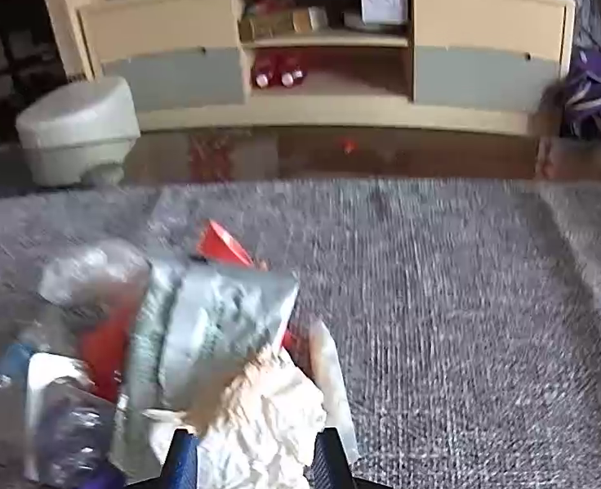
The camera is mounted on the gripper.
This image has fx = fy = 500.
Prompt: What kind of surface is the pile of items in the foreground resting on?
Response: The pile is resting on a grey fabric-covered surface.

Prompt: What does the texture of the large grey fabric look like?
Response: The grey fabric has a coarse, streaky woven look with lighter and darker flecks.

Prompt: How far is the white stool near 81,129 from me, looking through this camera?
Response: 114.5 centimetres

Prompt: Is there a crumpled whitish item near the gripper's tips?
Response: Yes, there is.

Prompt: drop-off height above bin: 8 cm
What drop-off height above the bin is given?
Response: The given drop-off height above the bin is 8 cm.

